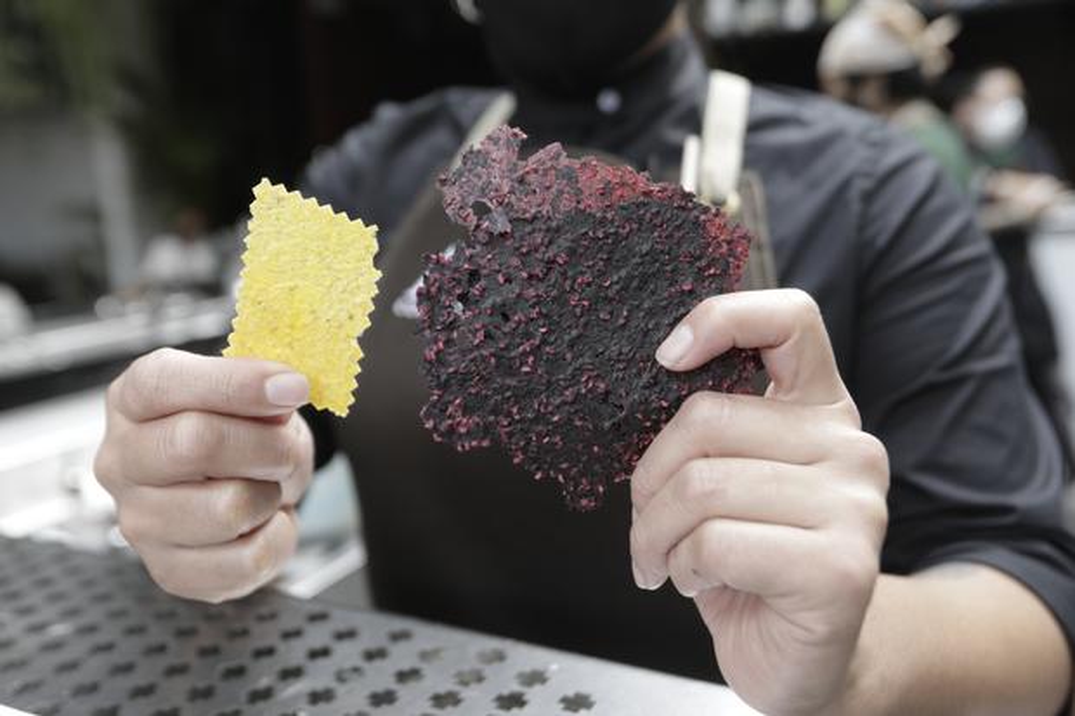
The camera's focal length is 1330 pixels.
1. Compared to 31 millimeters, is the textured yellow snack at (x=306, y=292) wider? Yes or no?
yes
2. What does the red-purple fruit snack at (x=567, y=311) measure across? Report lengths in mm.
110 millimeters
3. what length is the textured yellow snack at (x=306, y=292)
Report lengths in mm.
75 millimeters
